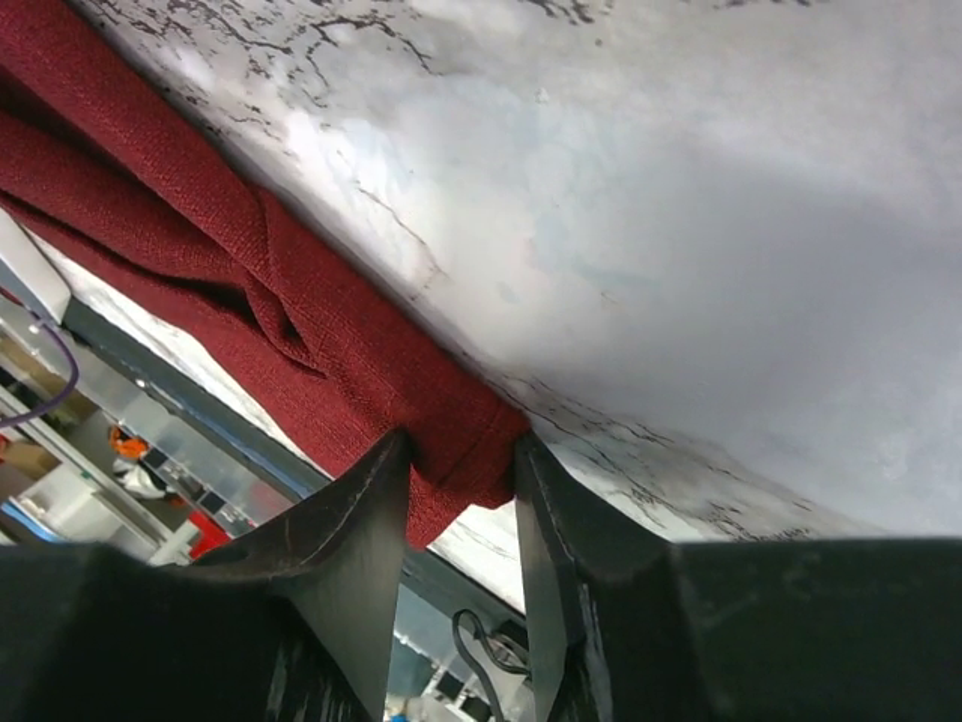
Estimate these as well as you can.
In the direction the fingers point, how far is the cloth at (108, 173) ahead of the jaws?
2.2 in in the pointing direction.

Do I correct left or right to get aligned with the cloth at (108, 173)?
The cloth at (108, 173)? left.

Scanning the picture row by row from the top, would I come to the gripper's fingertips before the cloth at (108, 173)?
No.

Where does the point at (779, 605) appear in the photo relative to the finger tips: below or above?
The point at (779, 605) appears below the finger tips in the photo.

